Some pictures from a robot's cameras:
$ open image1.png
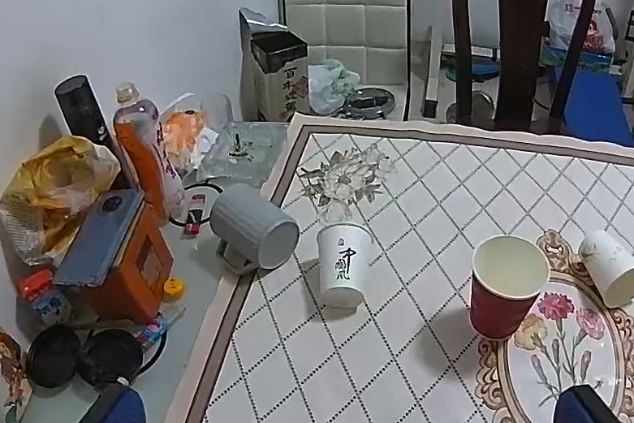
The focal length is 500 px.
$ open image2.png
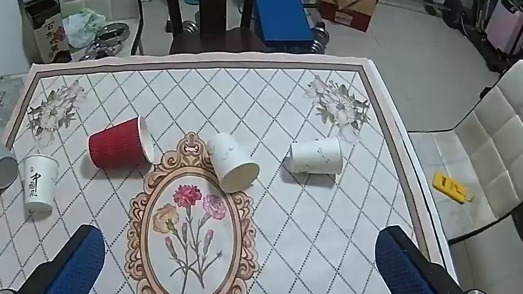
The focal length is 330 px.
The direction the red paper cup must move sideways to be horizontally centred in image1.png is left.
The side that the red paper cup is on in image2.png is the left.
